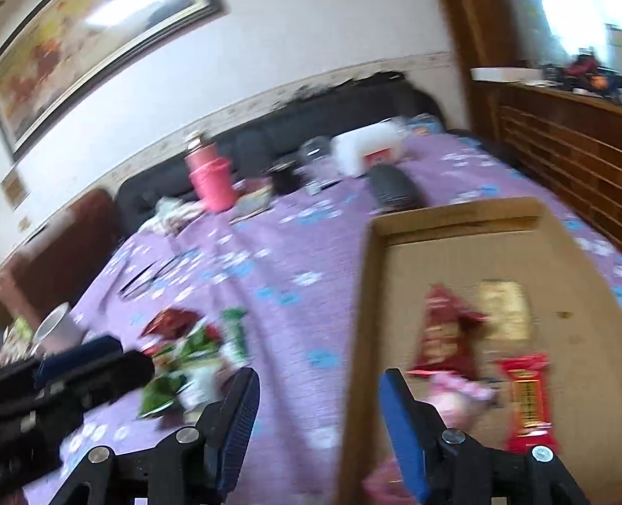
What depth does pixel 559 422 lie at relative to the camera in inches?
5.08

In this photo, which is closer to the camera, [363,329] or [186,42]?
[363,329]

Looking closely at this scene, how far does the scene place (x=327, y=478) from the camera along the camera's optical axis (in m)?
0.16

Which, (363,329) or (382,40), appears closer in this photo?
(363,329)

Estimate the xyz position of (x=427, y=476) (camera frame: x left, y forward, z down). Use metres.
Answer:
(-0.029, 0.057, 0.053)

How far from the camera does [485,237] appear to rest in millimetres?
311

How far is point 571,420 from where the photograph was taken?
125mm

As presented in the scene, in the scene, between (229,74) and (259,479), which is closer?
(259,479)

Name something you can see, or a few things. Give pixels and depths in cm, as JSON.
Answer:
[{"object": "gold packet", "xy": [505, 309], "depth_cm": 20.9}, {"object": "purple flowered tablecloth", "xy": [282, 299], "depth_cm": 33.0}, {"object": "red bar", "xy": [528, 401], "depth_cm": 13.8}, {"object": "shallow cardboard tray", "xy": [455, 221], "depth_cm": 31.9}, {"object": "dark red packet", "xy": [445, 340], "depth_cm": 19.3}]

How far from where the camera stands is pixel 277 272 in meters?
0.38

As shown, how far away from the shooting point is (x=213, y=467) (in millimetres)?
62

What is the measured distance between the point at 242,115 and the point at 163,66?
0.60m

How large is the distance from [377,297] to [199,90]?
68.84 inches

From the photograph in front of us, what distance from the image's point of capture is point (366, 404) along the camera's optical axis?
0.19m

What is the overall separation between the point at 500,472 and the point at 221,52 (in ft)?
6.28

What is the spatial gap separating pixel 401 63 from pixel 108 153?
1859 millimetres

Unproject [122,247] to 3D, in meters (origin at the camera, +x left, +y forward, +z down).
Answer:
(0.503, 0.727, -0.027)

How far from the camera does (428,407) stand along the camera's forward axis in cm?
8.5
